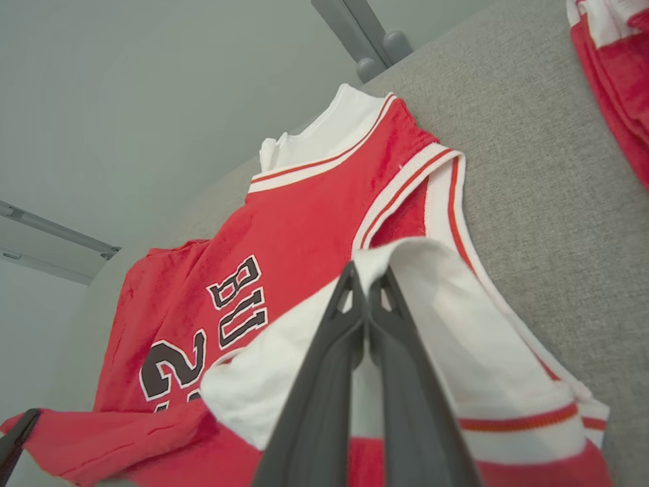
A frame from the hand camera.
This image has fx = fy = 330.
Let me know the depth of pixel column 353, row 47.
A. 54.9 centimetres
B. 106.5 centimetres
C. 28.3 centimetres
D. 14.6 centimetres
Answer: A.
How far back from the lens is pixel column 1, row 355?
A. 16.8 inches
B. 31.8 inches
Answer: B.
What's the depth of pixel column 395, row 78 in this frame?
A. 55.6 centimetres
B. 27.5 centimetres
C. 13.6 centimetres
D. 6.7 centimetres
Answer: B.
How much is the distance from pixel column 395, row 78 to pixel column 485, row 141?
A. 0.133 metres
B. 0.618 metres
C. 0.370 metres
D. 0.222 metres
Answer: A.
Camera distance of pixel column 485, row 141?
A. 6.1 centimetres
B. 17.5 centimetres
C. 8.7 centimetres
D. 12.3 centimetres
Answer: B.
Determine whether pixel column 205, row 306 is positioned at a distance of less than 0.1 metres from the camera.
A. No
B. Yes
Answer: A.
